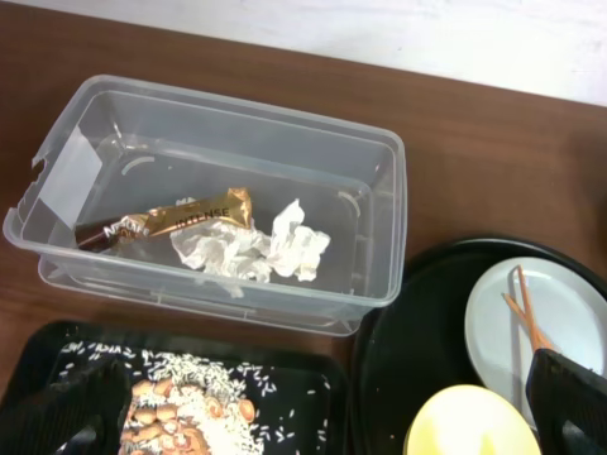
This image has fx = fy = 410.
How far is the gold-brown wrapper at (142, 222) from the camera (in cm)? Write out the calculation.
Real span: about 16.6 cm
Edge pixels: (75, 233), (251, 206)
Span in the image = sqrt((251 - 75)^2 + (233 - 206)^2) = 178 px
Distance = focal length * real span / span in the image = 410 * 16.6 / 178 = 38.2 cm
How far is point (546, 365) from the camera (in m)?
0.089
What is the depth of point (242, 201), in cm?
41.0
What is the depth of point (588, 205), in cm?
56.0
